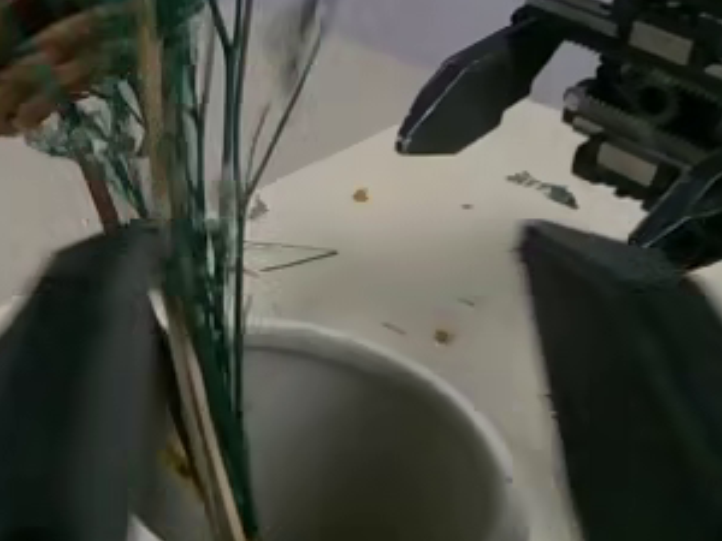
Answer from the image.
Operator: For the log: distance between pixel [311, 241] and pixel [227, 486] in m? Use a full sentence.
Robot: Measured in 3D, the distance from pixel [311, 241] to pixel [227, 486] is 0.331 m.
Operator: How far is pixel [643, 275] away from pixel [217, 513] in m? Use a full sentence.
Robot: The real-world distance between pixel [643, 275] and pixel [217, 513] is approximately 0.084 m.
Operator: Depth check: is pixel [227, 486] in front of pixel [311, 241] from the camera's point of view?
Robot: yes
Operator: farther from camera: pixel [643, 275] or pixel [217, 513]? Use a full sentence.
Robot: Of pixel [643, 275] and pixel [217, 513], the more remote from the camera is pixel [217, 513].
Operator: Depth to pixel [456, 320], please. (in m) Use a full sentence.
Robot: The camera depth at pixel [456, 320] is 0.436 m.
